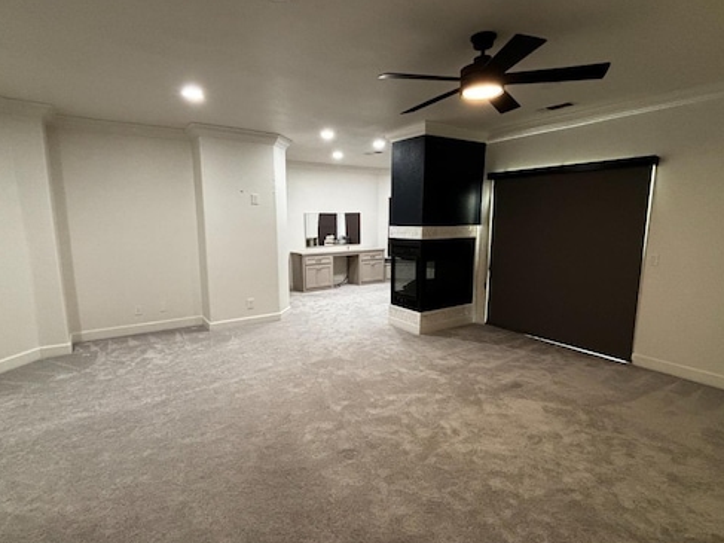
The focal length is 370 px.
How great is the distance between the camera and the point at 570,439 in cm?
265

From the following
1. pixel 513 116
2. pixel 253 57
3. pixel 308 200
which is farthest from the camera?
pixel 308 200

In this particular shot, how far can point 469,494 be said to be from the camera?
2100mm

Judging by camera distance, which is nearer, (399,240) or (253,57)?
(253,57)

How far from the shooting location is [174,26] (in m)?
2.30

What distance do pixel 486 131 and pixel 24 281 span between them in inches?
233

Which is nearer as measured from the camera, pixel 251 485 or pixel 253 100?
pixel 251 485

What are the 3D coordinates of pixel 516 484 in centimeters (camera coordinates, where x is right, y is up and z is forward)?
(90, -126, 219)

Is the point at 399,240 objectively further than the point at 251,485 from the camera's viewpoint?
Yes

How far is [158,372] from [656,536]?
397 centimetres

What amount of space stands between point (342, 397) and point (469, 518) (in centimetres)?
148

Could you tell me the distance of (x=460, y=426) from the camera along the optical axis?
279 cm

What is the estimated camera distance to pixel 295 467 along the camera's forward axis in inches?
90.3

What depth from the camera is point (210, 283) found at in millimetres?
5051

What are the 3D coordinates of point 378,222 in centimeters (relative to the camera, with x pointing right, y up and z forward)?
(37, 118, 909)

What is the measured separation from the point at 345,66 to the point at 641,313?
12.7 ft

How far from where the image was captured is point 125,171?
15.3ft

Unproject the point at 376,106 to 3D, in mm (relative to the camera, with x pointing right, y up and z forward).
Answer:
(143, 1733, 3970)

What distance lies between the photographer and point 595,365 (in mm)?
4059

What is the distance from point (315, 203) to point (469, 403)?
5799 mm

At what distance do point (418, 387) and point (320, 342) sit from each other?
62.6 inches

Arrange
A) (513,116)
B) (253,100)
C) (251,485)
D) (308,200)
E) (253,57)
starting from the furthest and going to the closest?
(308,200), (513,116), (253,100), (253,57), (251,485)

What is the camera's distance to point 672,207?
381 centimetres
